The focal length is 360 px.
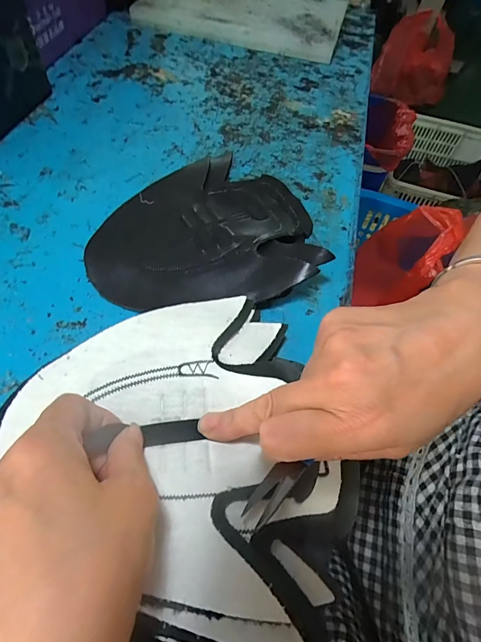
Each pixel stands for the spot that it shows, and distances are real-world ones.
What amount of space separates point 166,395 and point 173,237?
15.0 cm

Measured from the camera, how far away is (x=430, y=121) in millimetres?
1360

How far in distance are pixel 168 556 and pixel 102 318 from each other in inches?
6.77

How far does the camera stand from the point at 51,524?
12.2 cm

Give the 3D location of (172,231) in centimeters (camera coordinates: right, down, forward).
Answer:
(-6.0, -7.8, 31.4)

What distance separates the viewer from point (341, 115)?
0.45m

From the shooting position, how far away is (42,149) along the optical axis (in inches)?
14.77

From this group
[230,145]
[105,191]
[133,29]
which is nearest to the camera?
[105,191]

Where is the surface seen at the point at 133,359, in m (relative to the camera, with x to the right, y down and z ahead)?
(-0.068, 0.024, 0.228)

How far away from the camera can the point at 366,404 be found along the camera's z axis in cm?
15.7

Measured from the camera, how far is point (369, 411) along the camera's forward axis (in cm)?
15.6

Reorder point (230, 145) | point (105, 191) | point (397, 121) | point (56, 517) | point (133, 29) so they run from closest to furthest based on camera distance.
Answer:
point (56, 517)
point (105, 191)
point (230, 145)
point (133, 29)
point (397, 121)

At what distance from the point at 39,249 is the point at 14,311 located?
62 millimetres

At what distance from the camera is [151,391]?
221 millimetres

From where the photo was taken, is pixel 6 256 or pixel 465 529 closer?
pixel 465 529

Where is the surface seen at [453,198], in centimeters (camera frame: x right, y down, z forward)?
(63.1, -36.3, 106.6)

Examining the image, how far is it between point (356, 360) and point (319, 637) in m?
0.14

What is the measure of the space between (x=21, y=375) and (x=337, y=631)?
292 mm

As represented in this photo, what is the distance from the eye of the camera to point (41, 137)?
15.19 inches

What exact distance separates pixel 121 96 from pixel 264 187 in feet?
0.76

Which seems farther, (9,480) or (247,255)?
(247,255)

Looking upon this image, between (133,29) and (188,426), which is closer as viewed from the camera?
(188,426)

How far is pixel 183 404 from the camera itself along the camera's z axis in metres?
0.22
